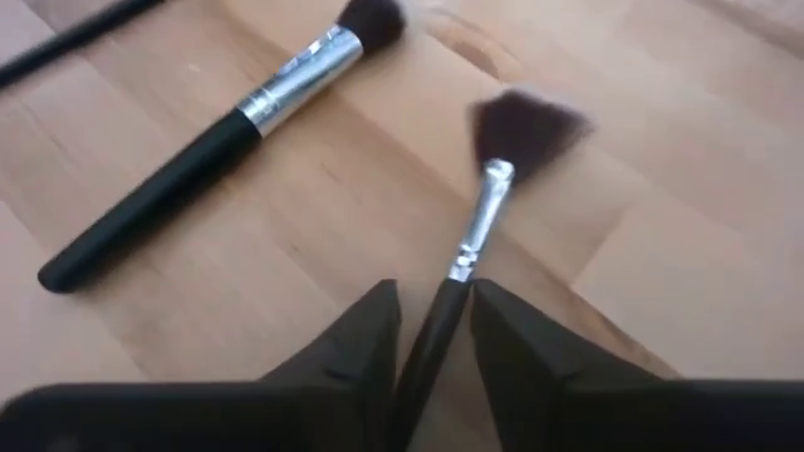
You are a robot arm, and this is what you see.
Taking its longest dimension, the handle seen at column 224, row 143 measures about 5.6 cm.
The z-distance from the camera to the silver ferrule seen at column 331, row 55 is 10.4 cm.
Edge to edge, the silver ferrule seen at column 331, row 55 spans 1.1 cm.
